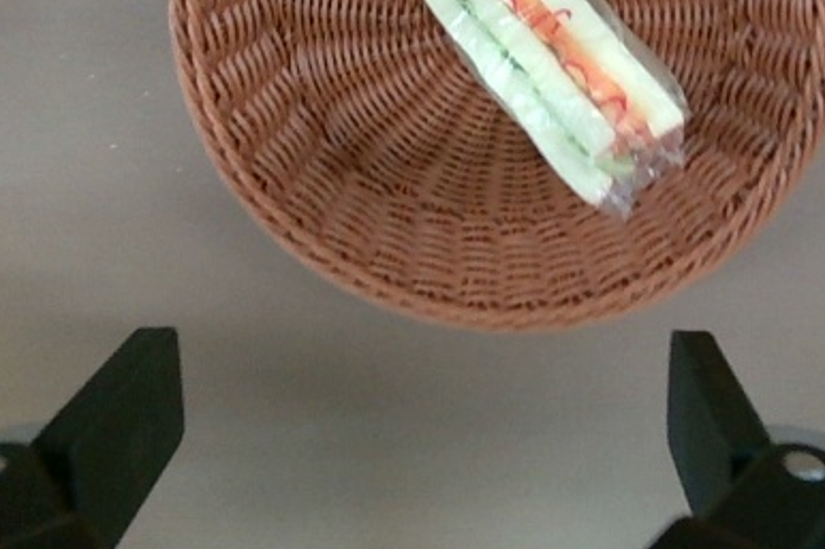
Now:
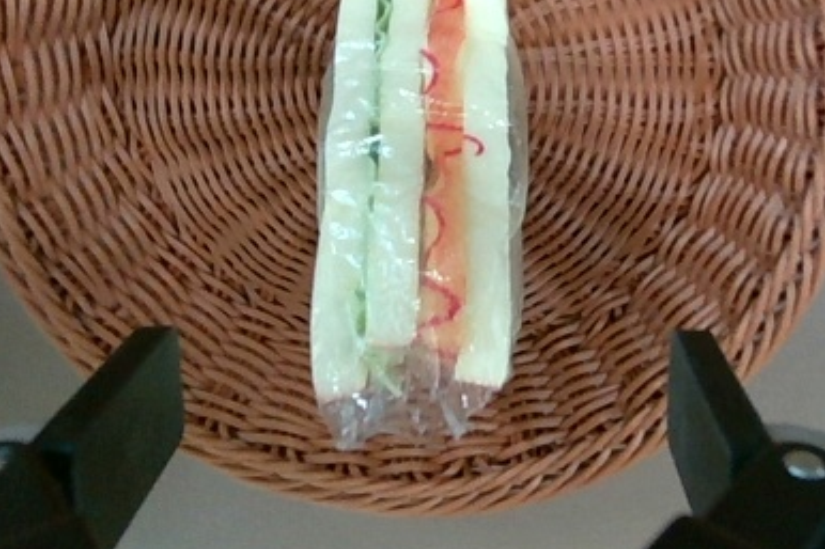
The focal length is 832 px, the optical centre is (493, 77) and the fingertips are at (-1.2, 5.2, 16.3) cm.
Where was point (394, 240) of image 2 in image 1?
[562, 96]
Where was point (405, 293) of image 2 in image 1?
[590, 114]
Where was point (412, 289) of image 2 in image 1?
[592, 110]
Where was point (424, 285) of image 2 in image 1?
[598, 106]
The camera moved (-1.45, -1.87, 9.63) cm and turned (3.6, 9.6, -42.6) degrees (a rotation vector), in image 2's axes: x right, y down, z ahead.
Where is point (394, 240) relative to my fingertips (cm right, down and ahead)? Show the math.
Match in image 1: (562, 96)
Lens distortion: small
With the camera's turn undone = (562, 96) rotated by (-3.6, -9.6, 42.6) degrees = (385, 136)
Disparity in y = 136 - 240 = -104 px
Pixels from centre = 136 - 77 = 59 px
Depth = (focal length * move down - pixels from centre * move ahead) / disparity = (832 * (-1.87) - 59 * 9.63) / (-104) = (-1555.84 - 568.17) / (-104) = -2124.01 / (-104) = 20.4 cm
Right of the camera = (x - centre x) * depth / focal length = (394 - 493) * 20.4 / 832 = -2.4 cm
Down from the camera = (y - centre y) * depth / focal length = (240 - 77) * 20.4 / 832 = 4.0 cm
Offset = (right, down, depth) - fingertips = (-2.4, 4.0, 20.4) - (-1.2, 5.2, 16.3) = (-1.2, -1.2, 4.1) cm
If I closed now, would that point be between the fingertips? no
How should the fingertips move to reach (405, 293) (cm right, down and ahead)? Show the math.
Match in image 1: (590, 114)
Lens distortion: small
With the camera's turn undone = (590, 114) rotated by (-3.6, -9.6, 42.6) degrees = (393, 168)
Disparity in y = 168 - 293 = -125 px
Pixels from centre = 168 - 77 = 91 px
Depth = (focal length * move down - pixels from centre * move ahead) / disparity = (832 * (-1.87) - 91 * 9.63) / (-125) = (-1555.84 - 876.33) / (-125) = -2432.17 / (-125) = 19.5 cm
Right of the camera = (x - centre x) * depth / focal length = (405 - 493) * 19.5 / 832 = -2.1 cm
Down from the camera = (y - centre y) * depth / focal length = (293 - 77) * 19.5 / 832 = 5.1 cm
Offset = (right, down, depth) - fingertips = (-2.1, 5.1, 19.5) - (-1.2, 5.2, 16.3) = (-0.9, -0.1, 3.2) cm
If I closed now, would that point be between the fingertips? no
